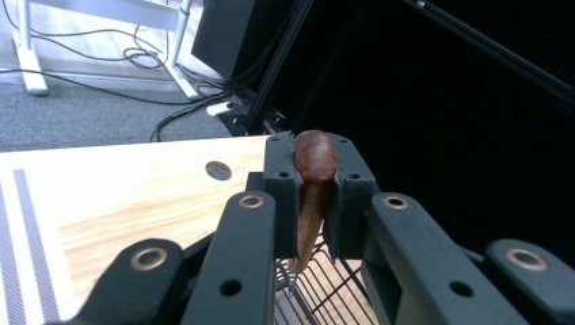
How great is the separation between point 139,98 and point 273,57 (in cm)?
80.5

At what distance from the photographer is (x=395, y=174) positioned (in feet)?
4.508

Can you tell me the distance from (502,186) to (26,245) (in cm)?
133.3

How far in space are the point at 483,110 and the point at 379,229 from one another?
125.3 cm

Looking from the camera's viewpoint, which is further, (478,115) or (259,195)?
(478,115)

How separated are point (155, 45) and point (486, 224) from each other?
2333mm

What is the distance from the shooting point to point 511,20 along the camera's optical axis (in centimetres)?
97.6

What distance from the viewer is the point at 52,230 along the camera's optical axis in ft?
1.091

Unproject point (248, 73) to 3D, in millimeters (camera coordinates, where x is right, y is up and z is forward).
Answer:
(-241, 572, 1901)

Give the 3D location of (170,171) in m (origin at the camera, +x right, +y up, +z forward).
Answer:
(-0.190, -0.015, 0.481)

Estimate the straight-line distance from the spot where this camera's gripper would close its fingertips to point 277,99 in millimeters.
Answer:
1769

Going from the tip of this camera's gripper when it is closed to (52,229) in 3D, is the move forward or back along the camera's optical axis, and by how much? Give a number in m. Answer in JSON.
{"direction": "forward", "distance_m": 0.221}

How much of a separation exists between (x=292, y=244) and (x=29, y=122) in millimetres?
1555

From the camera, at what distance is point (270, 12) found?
164.5cm

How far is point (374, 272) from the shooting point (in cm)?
7.8

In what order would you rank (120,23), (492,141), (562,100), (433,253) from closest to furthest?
(433,253), (562,100), (492,141), (120,23)

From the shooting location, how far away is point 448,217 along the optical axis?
1.232 metres

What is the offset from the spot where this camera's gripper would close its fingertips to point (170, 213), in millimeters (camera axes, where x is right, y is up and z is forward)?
(-178, -68, 310)

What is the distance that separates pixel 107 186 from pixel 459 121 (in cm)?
120.2

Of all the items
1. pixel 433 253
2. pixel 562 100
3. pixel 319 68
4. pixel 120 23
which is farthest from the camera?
pixel 120 23

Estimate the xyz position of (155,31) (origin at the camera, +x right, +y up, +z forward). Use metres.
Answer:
(-1.053, 1.050, 2.349)

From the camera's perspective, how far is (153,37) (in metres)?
2.271

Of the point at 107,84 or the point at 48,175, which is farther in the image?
the point at 107,84

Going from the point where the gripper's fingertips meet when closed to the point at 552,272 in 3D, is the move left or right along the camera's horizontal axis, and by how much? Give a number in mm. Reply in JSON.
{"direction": "right", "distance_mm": 39}

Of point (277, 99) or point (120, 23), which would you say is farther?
point (120, 23)

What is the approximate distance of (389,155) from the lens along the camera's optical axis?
1.377 metres

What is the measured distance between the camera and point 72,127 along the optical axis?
128.7 centimetres
